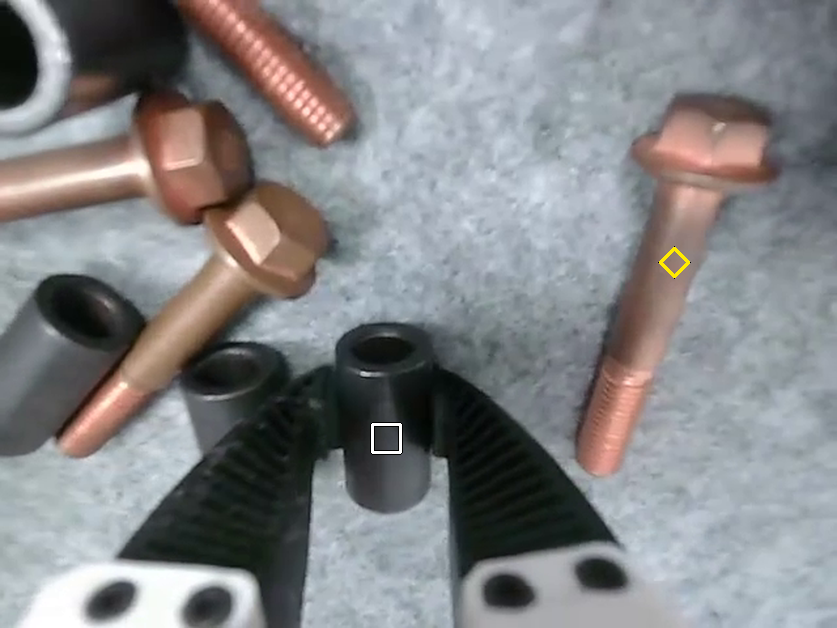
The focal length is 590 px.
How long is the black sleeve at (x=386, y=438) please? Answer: Around 3.7 centimetres
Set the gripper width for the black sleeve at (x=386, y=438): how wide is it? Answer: Around 1.8 centimetres
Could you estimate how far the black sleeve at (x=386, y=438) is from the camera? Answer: Around 10.6 centimetres
